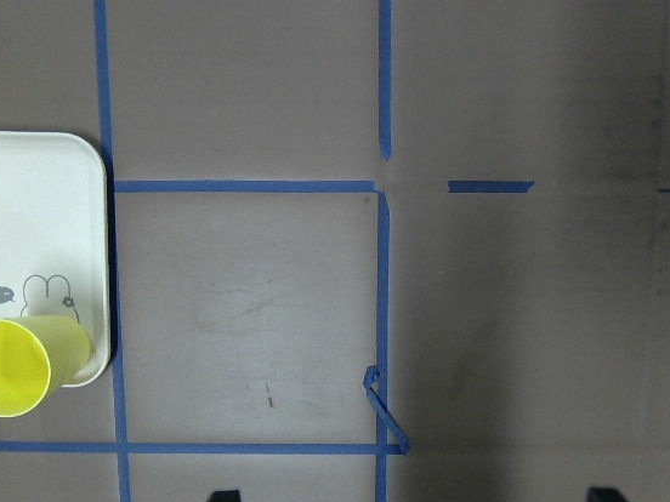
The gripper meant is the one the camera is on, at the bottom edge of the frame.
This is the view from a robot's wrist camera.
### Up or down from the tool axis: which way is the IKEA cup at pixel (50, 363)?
Down.

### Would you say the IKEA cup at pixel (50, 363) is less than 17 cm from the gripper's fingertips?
No.

